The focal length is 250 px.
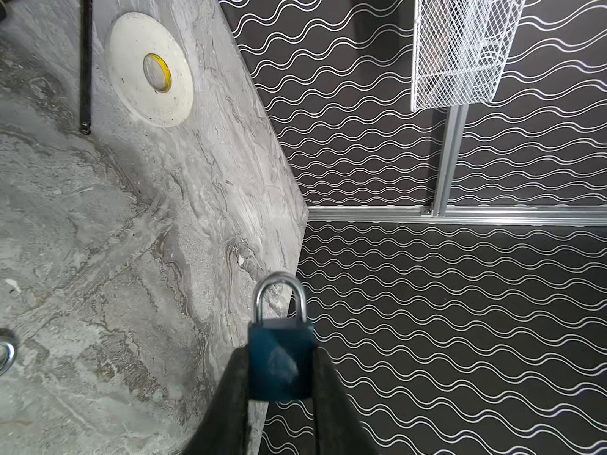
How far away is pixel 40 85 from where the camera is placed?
196 mm

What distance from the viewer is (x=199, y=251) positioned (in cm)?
39.0

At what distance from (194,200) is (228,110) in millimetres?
179

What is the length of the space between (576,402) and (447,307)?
0.762 ft

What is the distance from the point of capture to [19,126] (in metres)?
0.186

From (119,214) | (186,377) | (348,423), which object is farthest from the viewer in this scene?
(186,377)

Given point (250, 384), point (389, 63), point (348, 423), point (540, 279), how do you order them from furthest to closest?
point (540, 279)
point (389, 63)
point (250, 384)
point (348, 423)

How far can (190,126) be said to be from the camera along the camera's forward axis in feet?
1.184

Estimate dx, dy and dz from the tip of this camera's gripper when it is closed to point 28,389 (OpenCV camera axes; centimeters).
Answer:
(-22.6, 8.4, 10.9)

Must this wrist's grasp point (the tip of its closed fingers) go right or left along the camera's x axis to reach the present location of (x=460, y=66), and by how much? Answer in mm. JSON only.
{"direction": "right", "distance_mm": 216}

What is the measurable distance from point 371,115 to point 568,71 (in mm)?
322

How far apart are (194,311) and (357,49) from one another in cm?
52.5

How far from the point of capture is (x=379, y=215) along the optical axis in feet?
2.807

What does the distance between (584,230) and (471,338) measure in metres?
0.374

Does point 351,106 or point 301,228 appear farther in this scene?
point 301,228

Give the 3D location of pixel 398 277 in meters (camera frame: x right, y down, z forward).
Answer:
(0.260, 0.128, 0.748)

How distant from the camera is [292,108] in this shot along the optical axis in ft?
1.982

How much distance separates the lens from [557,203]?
27.27 inches

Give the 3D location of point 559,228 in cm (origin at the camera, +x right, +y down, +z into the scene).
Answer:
(63.3, -0.1, 69.4)

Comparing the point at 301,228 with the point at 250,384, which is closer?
the point at 250,384

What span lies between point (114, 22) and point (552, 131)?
2.504 ft

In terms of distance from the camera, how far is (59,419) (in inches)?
8.96

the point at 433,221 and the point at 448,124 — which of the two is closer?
the point at 448,124

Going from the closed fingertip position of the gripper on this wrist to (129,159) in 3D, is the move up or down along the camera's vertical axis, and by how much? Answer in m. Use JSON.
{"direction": "up", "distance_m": 0.120}

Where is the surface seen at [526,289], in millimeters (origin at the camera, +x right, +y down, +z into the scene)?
(509, 131, 644)

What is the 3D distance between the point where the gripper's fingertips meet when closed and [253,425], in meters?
0.604

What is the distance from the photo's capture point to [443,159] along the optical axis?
609 millimetres
